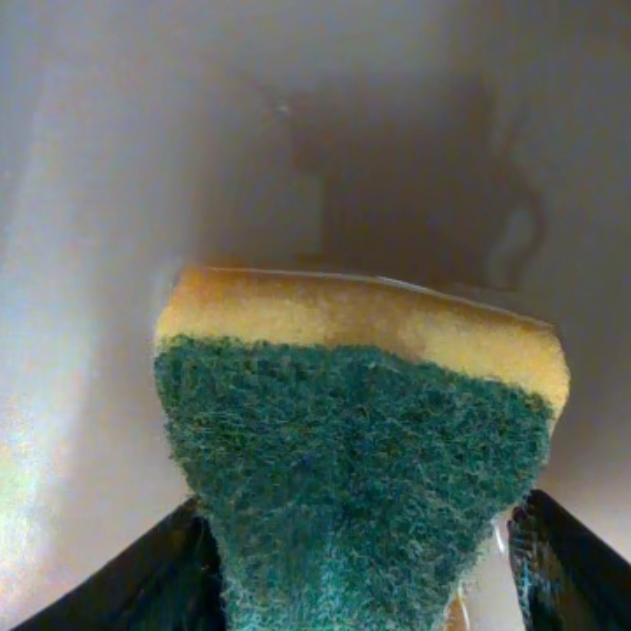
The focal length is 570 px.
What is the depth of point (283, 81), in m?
0.081
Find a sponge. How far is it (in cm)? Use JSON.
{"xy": [363, 395], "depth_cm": 6.5}
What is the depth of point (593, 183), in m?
0.085
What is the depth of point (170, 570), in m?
0.068
